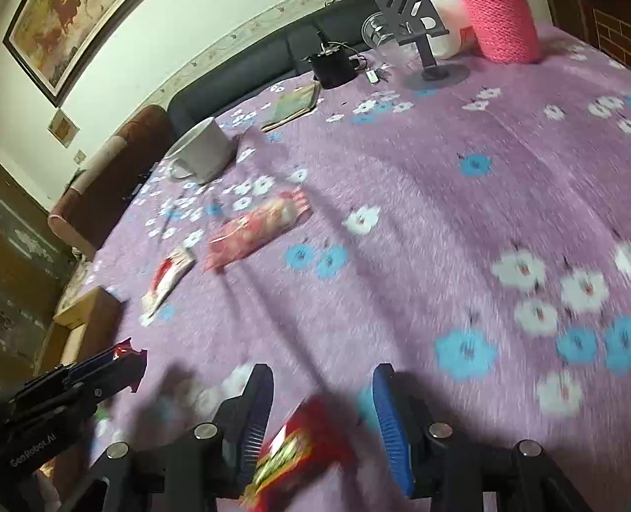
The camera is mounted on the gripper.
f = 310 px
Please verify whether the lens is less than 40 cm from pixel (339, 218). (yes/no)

Yes.

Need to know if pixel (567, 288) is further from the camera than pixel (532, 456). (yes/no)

Yes.

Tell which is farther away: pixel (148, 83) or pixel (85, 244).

Pixel (148, 83).

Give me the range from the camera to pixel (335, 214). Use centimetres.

21.1 cm.

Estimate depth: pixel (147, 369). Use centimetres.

21.5 cm.

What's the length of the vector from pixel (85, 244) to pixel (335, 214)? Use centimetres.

146.9 cm.

